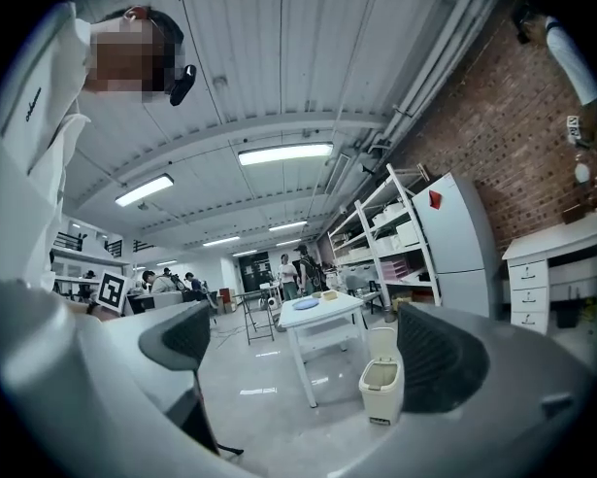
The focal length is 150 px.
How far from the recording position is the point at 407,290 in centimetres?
219.8

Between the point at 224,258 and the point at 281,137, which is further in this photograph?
the point at 224,258

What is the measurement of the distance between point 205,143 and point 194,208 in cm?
208.8

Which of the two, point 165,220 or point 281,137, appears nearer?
point 281,137

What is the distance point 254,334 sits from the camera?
8.930ft

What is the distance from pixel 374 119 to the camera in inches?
62.02

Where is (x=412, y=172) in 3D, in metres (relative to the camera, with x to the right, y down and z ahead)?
(1.482, -0.858, 1.525)

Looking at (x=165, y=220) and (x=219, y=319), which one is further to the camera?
(x=219, y=319)

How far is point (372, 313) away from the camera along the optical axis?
92.53 inches

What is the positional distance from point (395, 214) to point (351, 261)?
1.717 m

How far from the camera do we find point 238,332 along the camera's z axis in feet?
9.725

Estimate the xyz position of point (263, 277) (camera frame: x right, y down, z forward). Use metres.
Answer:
(-1.381, 1.522, 5.644)

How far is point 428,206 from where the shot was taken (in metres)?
1.147

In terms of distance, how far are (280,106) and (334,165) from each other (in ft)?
5.475

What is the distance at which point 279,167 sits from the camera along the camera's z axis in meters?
2.482

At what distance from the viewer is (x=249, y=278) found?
557.0cm

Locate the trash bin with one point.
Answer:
(382,385)

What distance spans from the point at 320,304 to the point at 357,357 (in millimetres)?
901
